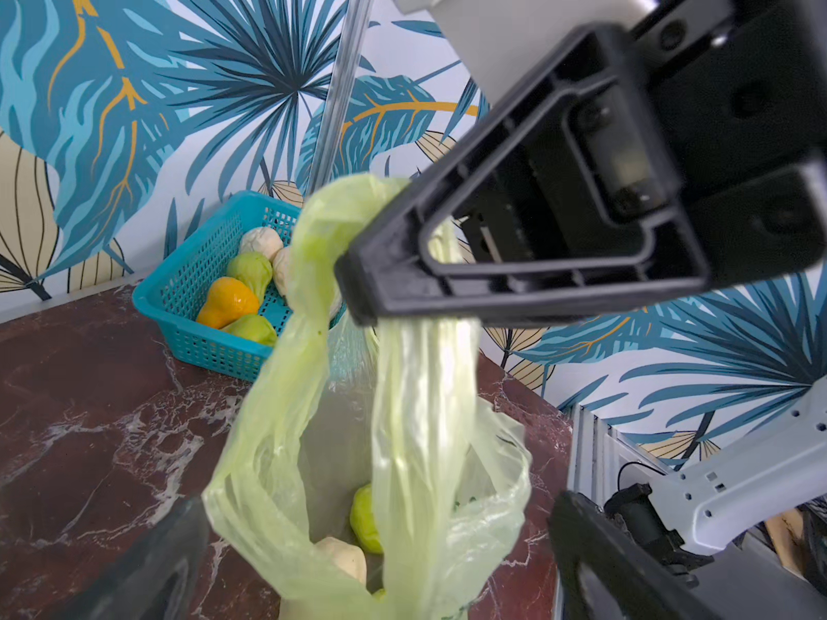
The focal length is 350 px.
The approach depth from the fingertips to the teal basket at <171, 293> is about 34.5 centimetres.
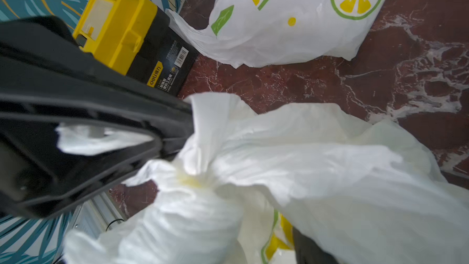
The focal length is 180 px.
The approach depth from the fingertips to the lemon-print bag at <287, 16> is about 22.4 centimetres.
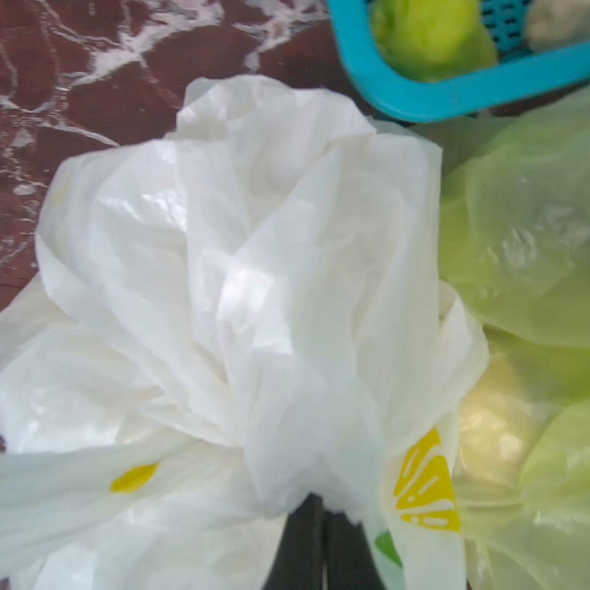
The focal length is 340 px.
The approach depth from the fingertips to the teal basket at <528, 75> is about 9.6 centimetres.
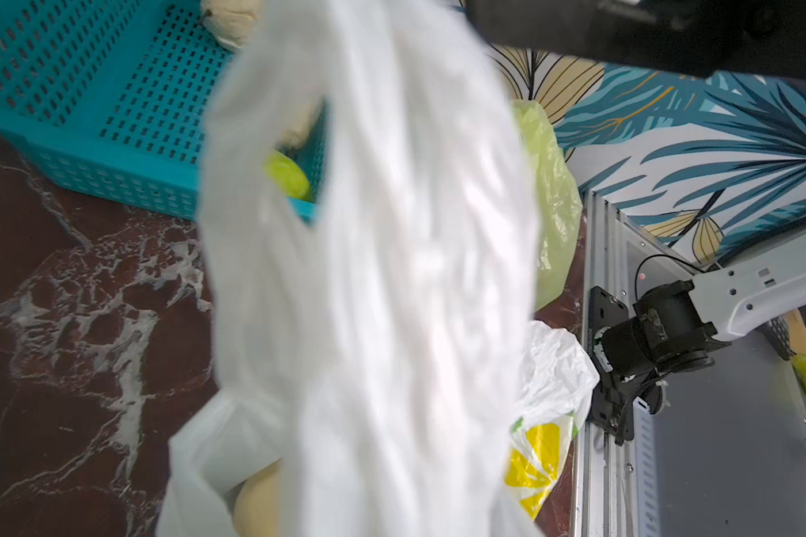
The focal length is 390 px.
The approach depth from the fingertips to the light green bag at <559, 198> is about 27.6 centimetres.
